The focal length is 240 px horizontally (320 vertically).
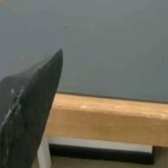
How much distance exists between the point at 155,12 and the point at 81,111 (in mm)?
174

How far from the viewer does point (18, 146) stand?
98mm

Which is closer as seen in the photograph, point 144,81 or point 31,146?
point 31,146

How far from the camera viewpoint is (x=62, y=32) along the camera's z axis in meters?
0.293

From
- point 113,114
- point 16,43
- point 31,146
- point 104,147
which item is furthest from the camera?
point 104,147

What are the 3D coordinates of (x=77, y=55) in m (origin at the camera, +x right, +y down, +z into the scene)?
(-0.006, -0.022, 0.258)

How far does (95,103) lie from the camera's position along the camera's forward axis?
21.2cm

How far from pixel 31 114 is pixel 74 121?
0.111 meters

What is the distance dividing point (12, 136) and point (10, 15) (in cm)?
26.1

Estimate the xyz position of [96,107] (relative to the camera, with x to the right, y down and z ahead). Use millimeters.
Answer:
(12, 15, 209)

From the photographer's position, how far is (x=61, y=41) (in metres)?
0.279

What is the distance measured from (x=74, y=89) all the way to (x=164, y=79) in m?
0.083

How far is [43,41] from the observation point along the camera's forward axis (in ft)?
0.923

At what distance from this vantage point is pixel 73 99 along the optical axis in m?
0.218

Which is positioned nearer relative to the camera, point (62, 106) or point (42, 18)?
point (62, 106)

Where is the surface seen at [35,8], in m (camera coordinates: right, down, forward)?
(-0.063, -0.077, 0.345)

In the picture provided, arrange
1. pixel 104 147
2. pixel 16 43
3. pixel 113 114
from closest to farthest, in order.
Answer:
1. pixel 113 114
2. pixel 16 43
3. pixel 104 147

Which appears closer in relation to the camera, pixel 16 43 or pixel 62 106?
pixel 62 106

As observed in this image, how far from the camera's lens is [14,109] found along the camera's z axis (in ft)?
0.310

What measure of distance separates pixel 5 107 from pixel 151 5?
0.289m

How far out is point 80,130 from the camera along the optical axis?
21.9cm

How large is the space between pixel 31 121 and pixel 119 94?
118 mm

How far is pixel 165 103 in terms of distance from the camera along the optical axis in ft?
0.661
